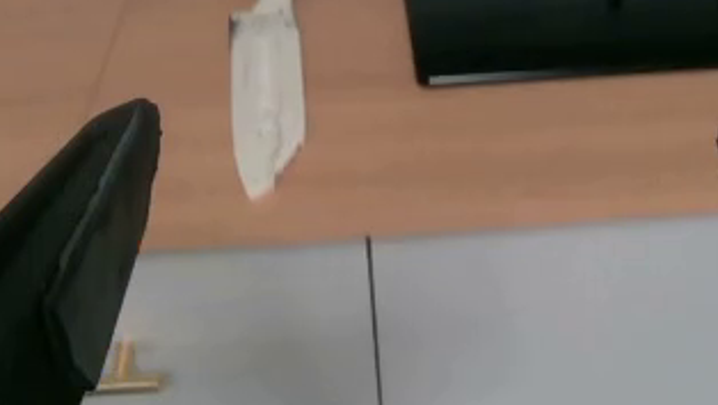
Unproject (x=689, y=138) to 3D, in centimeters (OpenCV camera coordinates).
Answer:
(16.6, -3.3, 36.4)

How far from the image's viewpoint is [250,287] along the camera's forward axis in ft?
1.468

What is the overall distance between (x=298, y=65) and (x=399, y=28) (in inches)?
2.68

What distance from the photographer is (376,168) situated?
14.42 inches

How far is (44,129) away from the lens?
0.394 m

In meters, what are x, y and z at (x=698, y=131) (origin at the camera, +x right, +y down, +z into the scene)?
(0.171, -0.036, 0.365)

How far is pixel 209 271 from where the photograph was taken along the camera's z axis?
43.2 centimetres

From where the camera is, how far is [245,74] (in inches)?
15.51

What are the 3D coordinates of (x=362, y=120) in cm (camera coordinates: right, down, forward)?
(0.2, -4.4, 38.5)

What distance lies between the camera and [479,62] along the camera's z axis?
402mm

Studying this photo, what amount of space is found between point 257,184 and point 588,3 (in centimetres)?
22.5

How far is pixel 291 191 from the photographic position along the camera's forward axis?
1.196 ft

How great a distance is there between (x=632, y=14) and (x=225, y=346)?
333mm

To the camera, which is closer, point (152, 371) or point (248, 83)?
point (248, 83)

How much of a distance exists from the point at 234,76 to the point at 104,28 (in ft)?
0.354

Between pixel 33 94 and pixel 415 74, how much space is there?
210 millimetres

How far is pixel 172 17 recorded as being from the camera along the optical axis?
0.449 m

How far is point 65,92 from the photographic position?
1.351ft
